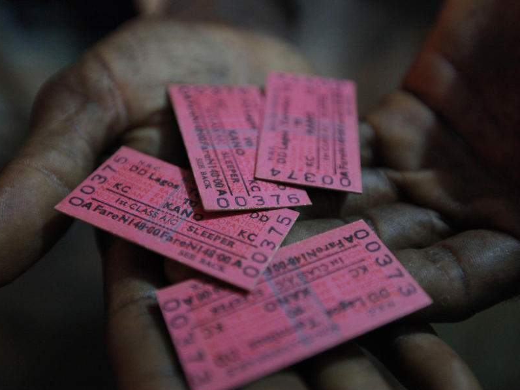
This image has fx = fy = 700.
How far away from the viewer does the pink ticket near 288,308 sit?
(A) 74.9cm
(B) 27.1cm
(C) 16.3cm
(D) 45.0cm
Answer: C
I'd like to know the distance between the pink ticket near 288,308 and the surface at 511,206.
(A) 7.1cm
(B) 15.7cm
Answer: A
What is the distance between the camera and the surface at 75,149?
(A) 35.5cm
(B) 66.0cm
(C) 10.2cm
(D) 19.0cm
Answer: D
Please tell me the depth of the surface at 174,271 as seen from the camera.
(A) 7.3cm
(B) 11.3cm
(C) 17.3cm
Answer: C
